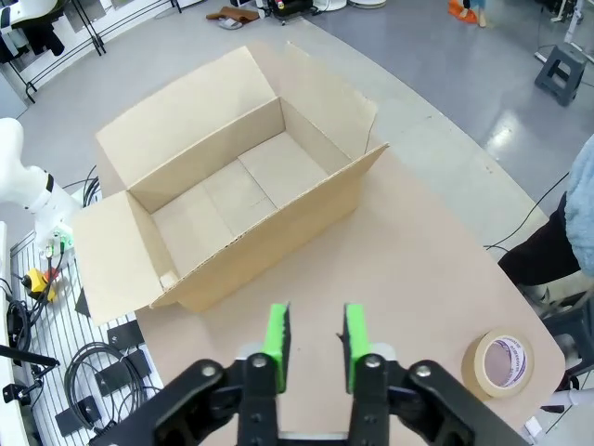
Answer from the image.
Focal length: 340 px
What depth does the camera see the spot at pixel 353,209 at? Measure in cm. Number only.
59.4

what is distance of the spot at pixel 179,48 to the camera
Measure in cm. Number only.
258.1

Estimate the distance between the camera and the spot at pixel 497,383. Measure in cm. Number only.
42.3

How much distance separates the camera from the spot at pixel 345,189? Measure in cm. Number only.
50.0

